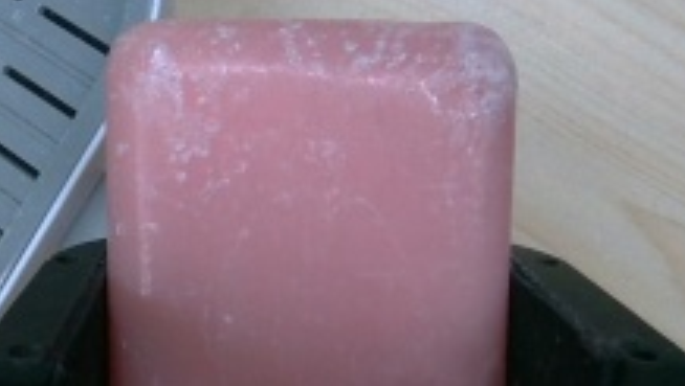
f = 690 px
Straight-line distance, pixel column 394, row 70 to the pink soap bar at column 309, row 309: 1.1 inches.
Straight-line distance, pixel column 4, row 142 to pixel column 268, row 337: 4.4 inches.
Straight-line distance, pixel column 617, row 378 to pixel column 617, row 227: 5.9 inches.
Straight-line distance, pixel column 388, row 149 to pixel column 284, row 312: 0.8 inches.
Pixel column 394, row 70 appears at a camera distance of 3.1 inches.
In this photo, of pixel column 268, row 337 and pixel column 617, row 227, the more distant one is pixel column 617, row 227.
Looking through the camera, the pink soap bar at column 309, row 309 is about 3.0 inches away.
